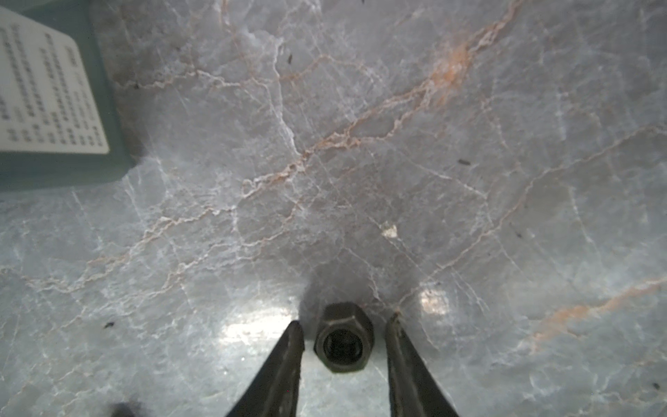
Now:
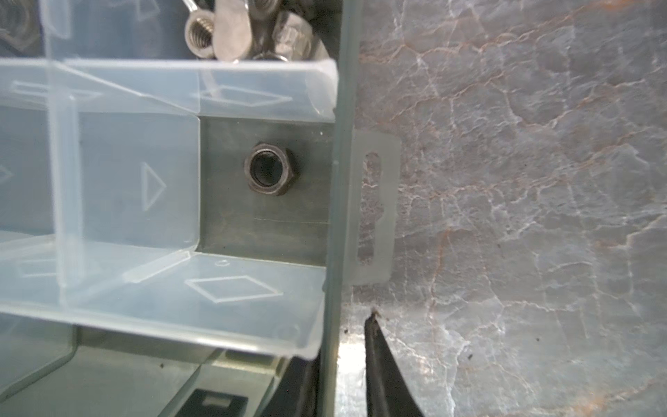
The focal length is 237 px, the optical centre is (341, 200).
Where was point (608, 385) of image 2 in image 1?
[467, 35]
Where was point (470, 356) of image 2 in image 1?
[289, 59]
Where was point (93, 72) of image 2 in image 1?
out of view
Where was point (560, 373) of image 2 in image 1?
[405, 39]
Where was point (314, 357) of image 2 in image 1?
moved
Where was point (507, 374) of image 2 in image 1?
[340, 67]
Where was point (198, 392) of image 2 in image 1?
out of view
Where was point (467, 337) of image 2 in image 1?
[278, 34]
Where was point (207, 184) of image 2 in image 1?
out of view
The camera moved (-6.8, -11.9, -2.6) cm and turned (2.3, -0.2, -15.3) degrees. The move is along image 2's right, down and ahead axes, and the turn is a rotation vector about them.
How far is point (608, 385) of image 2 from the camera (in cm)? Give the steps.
Same point in image 1: (467, 35)
Lens distortion: small, but non-square pixels can throw off triangulation
Depth ~ 11.0 cm
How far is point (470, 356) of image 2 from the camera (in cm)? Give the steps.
Same point in image 1: (289, 59)
Lens distortion: small, but non-square pixels can throw off triangulation
Depth ~ 11.4 cm
